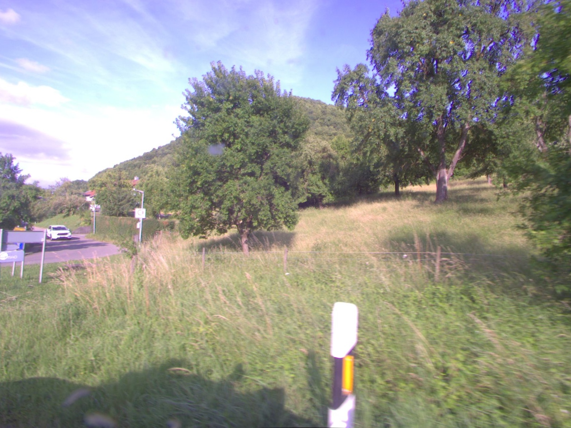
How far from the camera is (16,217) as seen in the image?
2498cm

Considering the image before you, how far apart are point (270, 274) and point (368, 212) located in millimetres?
20811

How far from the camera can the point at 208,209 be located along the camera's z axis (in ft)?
46.2

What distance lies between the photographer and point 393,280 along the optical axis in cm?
726

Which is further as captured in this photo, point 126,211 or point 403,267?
point 126,211

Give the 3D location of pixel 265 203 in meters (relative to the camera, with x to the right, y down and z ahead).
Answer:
(-0.71, -0.36, 12.93)

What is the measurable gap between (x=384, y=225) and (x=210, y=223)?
356 inches

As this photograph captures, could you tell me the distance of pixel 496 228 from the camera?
1393cm

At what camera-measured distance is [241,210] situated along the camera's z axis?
52.0 ft

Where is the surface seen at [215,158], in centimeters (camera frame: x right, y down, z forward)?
(-249, -188, 1258)

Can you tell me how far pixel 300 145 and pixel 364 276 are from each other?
7.59 metres

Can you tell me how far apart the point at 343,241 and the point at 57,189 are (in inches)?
2955

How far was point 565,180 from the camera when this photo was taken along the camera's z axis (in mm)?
4335

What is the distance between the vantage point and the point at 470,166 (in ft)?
103

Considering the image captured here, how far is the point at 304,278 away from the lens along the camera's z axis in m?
7.49

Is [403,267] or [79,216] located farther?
[79,216]

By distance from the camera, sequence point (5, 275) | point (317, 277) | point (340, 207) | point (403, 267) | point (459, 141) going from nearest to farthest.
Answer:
1. point (317, 277)
2. point (403, 267)
3. point (5, 275)
4. point (459, 141)
5. point (340, 207)

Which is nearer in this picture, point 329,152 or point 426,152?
point 426,152

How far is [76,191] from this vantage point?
76757 millimetres

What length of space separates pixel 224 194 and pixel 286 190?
319 cm

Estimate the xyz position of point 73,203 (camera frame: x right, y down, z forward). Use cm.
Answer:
(-3803, -178, 6479)

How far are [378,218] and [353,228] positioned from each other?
3.14m

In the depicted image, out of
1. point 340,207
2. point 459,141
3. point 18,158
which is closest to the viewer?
point 18,158
